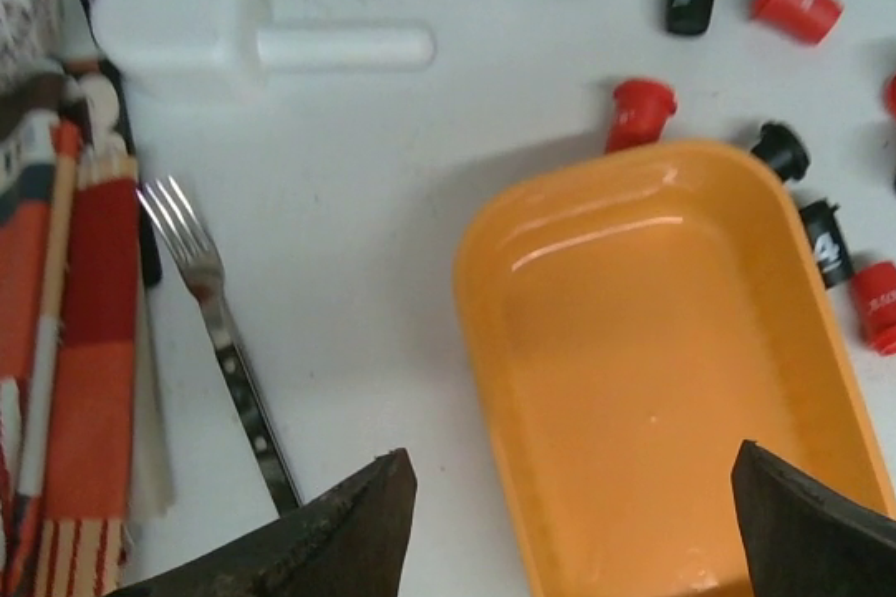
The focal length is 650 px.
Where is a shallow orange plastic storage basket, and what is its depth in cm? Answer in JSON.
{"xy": [646, 315], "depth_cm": 35.6}
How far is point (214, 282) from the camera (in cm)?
36.9
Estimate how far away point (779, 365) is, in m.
0.343
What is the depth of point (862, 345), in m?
0.351
